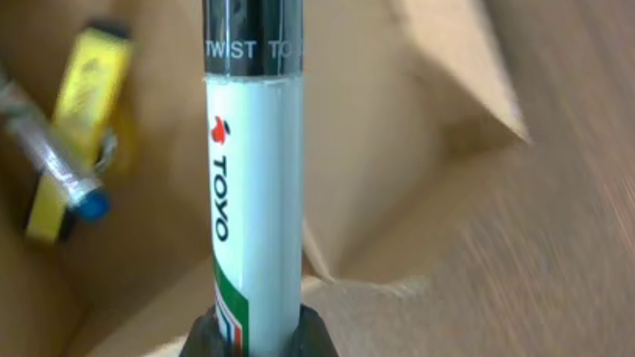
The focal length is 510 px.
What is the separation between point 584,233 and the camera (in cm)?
35.1

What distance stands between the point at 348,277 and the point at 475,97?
5.86 inches

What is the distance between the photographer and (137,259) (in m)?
0.295

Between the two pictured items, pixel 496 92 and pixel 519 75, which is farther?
pixel 519 75

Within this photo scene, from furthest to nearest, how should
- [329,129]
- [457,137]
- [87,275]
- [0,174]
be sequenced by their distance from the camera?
[457,137]
[87,275]
[0,174]
[329,129]

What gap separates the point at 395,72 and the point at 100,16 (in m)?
0.169

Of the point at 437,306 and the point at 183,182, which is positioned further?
the point at 437,306

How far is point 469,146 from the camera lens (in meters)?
0.321

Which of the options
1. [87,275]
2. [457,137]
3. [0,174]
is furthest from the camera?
[457,137]

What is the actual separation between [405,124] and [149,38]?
15.3 cm

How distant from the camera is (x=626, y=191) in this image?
1.155ft

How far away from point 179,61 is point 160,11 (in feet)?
0.098

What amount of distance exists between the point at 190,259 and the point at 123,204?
5.2cm

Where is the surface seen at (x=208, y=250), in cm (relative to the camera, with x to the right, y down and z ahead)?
(-6.7, 4.4, 30.3)

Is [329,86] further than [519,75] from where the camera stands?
No

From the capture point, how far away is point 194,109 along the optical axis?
0.289 meters

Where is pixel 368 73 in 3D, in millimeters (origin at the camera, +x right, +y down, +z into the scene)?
(25, -53, 258)

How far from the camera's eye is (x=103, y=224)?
28.8 cm

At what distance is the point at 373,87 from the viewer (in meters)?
0.259

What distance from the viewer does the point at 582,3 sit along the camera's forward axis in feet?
1.068

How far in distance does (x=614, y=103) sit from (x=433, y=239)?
0.190m

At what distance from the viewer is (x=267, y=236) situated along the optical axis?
3.06 inches

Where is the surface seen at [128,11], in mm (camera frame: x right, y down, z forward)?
(-108, -95, 272)
